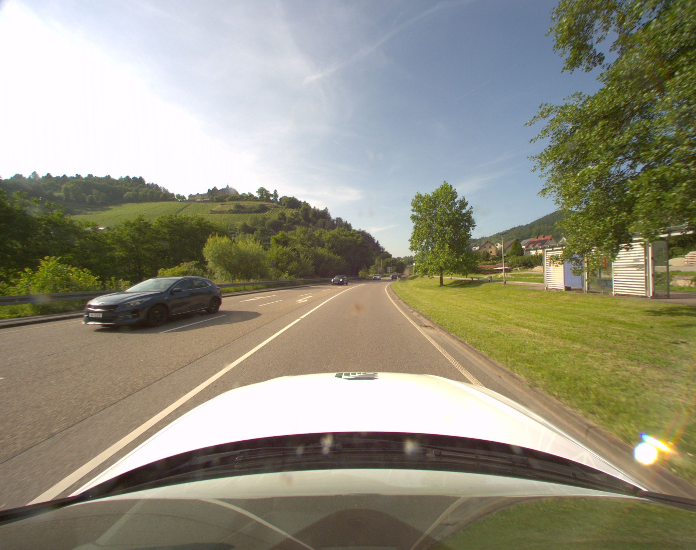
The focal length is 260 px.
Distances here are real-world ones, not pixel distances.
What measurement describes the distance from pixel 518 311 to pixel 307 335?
8.59 meters

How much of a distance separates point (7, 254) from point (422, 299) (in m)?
34.5

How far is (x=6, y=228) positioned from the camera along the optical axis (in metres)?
24.7

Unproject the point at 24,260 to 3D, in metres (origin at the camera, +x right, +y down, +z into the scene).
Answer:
(-29.01, -1.15, 23.04)

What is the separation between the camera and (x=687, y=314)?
26.1ft

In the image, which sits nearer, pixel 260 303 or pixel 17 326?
pixel 17 326

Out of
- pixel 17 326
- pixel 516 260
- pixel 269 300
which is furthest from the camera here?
pixel 516 260

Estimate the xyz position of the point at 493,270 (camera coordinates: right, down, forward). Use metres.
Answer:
(37.94, -0.82, 70.08)

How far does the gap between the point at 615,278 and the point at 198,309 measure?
18.2 meters

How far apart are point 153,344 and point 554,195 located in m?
9.64

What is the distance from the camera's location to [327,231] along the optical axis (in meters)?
66.2

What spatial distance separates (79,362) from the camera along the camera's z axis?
15.0 feet

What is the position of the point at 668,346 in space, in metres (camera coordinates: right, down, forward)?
(6.36, 1.45, 5.24)

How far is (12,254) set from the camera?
22.7 m

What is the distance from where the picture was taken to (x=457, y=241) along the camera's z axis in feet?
94.4

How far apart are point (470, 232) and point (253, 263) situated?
2670 cm

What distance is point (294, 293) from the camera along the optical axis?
21.2m

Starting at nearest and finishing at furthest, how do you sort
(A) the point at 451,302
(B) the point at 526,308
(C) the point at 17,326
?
(C) the point at 17,326, (B) the point at 526,308, (A) the point at 451,302

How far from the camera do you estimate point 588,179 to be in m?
4.94

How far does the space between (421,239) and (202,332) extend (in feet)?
98.2

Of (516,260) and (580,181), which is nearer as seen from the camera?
(580,181)

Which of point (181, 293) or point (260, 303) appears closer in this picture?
point (181, 293)

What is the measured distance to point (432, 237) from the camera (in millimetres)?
29094
